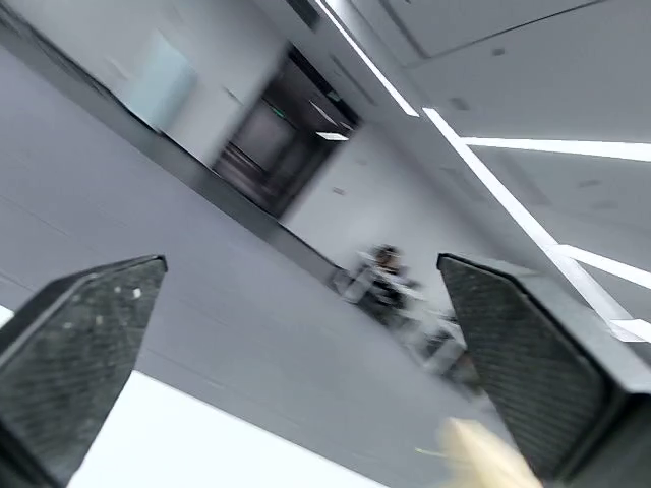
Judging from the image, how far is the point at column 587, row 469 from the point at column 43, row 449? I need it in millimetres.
114 millimeters.
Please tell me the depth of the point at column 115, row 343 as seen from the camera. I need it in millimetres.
85 millimeters.
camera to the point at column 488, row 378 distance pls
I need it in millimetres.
85 millimeters.
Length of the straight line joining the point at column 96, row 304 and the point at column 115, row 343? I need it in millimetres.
13 millimeters.
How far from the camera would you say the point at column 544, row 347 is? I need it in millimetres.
69 millimeters.
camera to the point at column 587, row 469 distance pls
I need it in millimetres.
61 millimeters.
